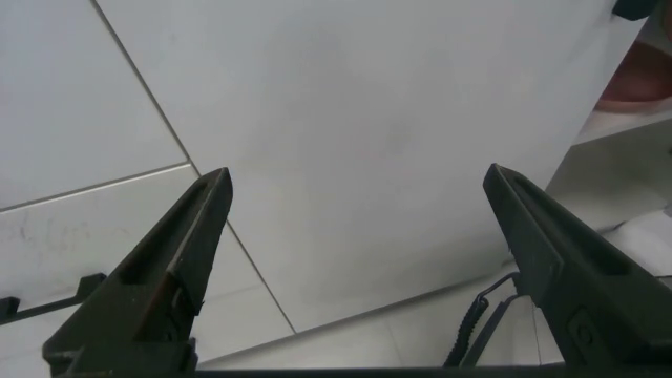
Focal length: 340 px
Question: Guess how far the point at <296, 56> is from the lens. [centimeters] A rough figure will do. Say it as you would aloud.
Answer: Twenty centimetres

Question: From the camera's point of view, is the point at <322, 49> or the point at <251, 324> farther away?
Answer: The point at <251, 324>

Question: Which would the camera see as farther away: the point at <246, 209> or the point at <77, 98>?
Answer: The point at <246, 209>

